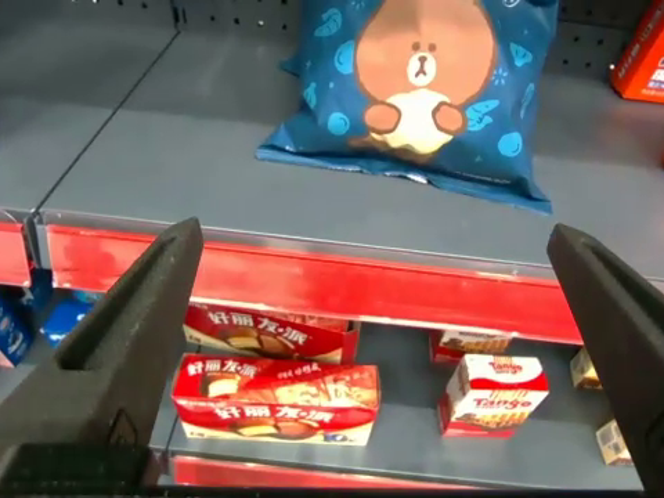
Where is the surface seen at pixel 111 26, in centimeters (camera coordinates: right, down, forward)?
(-21.6, -21.8, 45.4)

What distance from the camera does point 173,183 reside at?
0.300m

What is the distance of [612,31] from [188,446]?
66.1cm

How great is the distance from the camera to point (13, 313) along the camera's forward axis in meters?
0.611

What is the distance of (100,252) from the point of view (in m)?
0.275

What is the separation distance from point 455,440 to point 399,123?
468 millimetres

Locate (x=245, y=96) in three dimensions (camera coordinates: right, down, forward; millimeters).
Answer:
(-72, -128, 385)

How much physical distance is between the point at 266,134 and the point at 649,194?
0.969 feet

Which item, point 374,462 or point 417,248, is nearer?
point 417,248

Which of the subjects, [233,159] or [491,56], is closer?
[491,56]

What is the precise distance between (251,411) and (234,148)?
0.320 m

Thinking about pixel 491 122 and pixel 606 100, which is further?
pixel 606 100

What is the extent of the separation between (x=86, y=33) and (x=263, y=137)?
23.8 cm

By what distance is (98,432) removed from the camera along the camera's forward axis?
0.232 ft

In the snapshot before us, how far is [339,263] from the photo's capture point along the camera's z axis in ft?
0.902

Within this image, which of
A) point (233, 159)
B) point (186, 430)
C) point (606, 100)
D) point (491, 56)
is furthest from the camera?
point (186, 430)

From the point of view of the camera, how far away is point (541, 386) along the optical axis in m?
0.514

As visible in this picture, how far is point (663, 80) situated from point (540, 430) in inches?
17.68

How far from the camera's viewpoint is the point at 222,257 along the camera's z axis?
0.276m

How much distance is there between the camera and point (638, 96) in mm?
440

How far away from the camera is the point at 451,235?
289mm

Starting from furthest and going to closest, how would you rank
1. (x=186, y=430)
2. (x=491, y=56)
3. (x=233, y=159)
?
(x=186, y=430)
(x=233, y=159)
(x=491, y=56)

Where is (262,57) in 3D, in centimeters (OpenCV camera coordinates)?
(-6.6, -18.3, 43.8)
